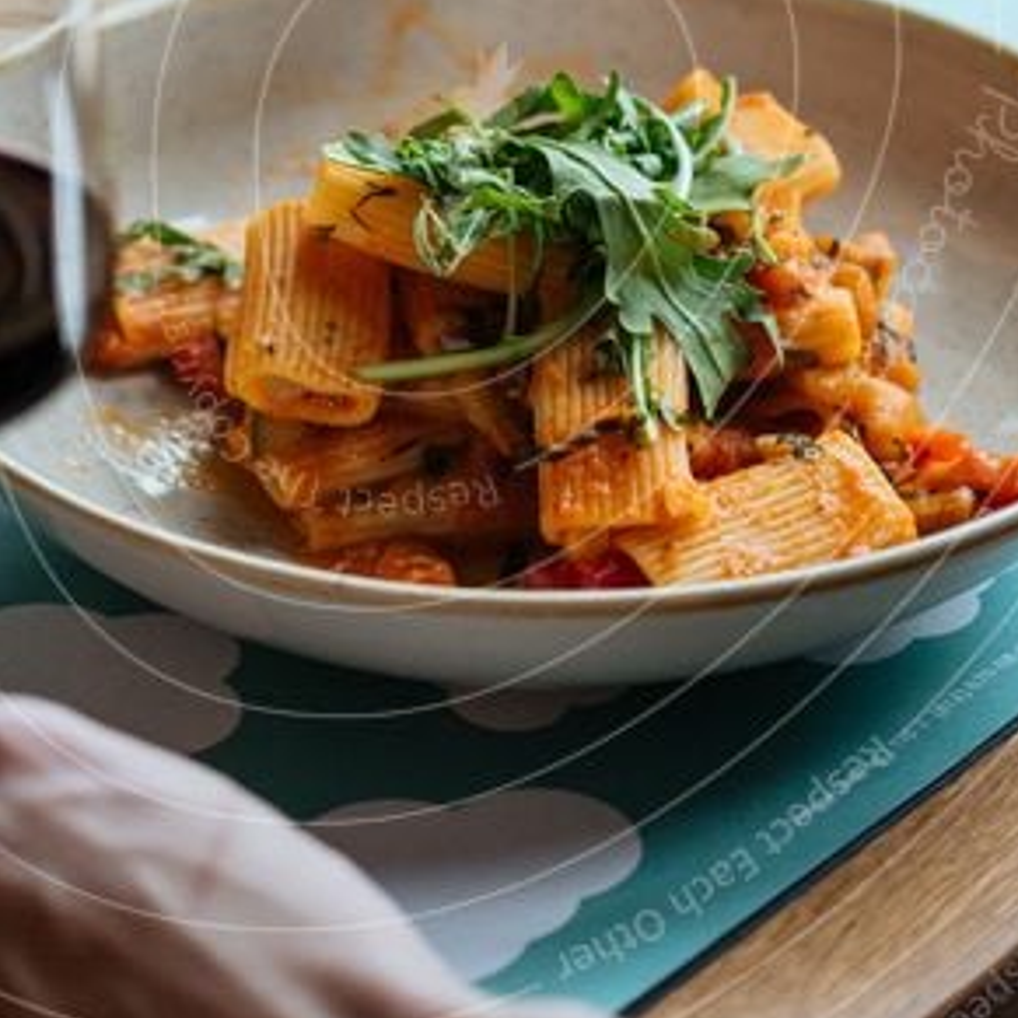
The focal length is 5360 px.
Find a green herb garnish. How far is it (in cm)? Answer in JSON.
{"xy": [596, 222], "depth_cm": 98.7}
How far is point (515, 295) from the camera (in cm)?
98.3
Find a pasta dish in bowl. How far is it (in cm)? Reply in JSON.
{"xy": [592, 313], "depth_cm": 97.9}
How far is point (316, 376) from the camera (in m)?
0.99
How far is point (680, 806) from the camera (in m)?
0.96
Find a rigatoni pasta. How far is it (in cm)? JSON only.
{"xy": [561, 351], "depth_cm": 97.6}
